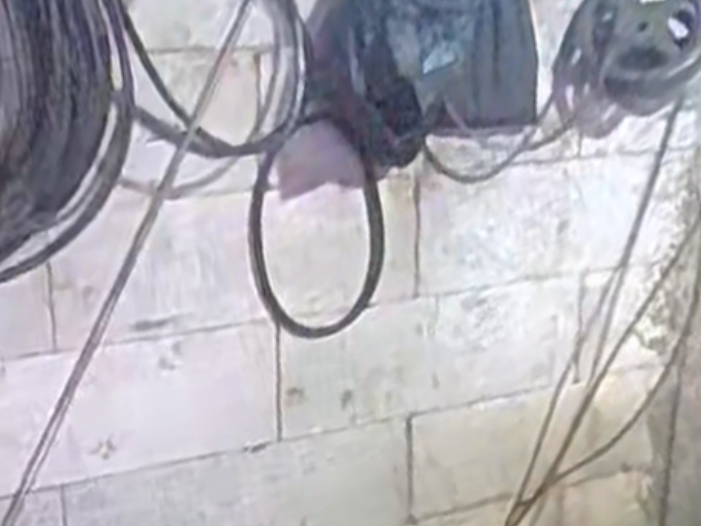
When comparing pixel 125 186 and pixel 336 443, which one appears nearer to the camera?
pixel 125 186

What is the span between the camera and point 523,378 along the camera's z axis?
2005 millimetres

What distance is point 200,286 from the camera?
5.530ft

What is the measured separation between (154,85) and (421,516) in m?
0.857

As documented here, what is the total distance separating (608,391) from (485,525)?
309mm

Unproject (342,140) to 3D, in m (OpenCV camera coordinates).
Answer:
(-0.012, -0.170, 1.723)

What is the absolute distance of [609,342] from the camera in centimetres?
204.7

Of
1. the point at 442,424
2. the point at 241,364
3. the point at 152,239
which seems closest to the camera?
the point at 152,239

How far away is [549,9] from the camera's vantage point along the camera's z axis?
1928 mm

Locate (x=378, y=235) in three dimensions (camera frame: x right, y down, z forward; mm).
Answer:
(41, -40, 1826)

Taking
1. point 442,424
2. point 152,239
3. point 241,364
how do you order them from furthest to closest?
point 442,424, point 241,364, point 152,239

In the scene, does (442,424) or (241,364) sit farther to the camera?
(442,424)

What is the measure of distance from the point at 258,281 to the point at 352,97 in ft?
0.948

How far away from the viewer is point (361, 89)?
1669 millimetres

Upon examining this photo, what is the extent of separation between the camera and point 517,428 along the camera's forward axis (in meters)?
2.015

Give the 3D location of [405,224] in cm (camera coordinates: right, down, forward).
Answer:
(8.2, -5.6, 183.3)

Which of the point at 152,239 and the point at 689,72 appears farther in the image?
the point at 689,72

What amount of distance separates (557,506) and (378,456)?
14.56 inches

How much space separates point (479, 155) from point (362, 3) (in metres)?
0.346

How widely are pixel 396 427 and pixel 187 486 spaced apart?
357 mm

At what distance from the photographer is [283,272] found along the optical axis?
175.4cm

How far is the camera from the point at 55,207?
1.432 metres

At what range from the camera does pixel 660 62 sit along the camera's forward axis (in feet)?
6.115
